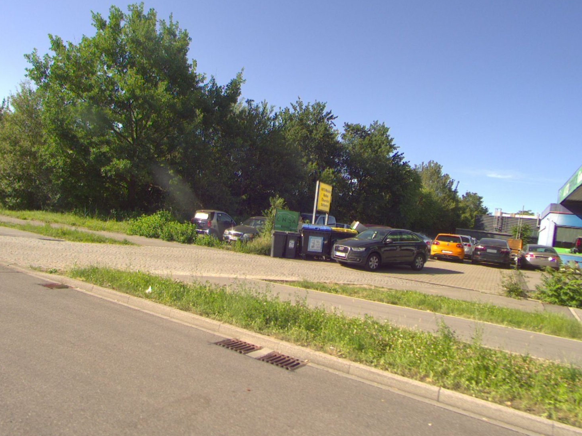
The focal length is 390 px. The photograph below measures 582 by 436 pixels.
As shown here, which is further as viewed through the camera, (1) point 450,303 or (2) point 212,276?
(2) point 212,276

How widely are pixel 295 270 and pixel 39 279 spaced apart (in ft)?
24.0

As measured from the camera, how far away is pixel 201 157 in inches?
863

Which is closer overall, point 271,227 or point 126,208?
point 271,227

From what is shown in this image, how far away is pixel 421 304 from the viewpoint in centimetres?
903

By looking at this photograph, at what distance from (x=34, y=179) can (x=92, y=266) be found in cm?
1755

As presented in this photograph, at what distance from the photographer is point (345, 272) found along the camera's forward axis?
13.5 metres

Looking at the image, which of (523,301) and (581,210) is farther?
(581,210)

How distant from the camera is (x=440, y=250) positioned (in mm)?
22415

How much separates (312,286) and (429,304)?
278 centimetres

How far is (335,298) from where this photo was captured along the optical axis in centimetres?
889

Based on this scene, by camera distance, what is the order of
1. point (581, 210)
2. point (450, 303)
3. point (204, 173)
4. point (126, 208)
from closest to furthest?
1. point (450, 303)
2. point (204, 173)
3. point (126, 208)
4. point (581, 210)

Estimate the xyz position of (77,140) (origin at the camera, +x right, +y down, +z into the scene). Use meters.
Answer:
(-11.66, -4.09, 20.91)

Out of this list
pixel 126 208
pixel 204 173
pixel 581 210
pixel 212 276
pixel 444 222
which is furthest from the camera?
pixel 444 222

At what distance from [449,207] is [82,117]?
154 ft

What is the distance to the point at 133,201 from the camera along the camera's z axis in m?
25.4

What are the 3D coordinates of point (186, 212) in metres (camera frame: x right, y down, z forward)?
(-5.97, -0.29, 22.22)

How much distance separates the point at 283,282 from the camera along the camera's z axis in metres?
10.5

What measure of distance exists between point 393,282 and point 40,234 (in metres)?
13.2

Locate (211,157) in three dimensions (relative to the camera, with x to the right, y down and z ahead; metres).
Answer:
(-5.12, -3.73, 25.21)

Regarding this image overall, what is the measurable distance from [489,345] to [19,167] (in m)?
24.0

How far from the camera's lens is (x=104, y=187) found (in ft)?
78.3

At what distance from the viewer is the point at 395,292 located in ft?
35.0
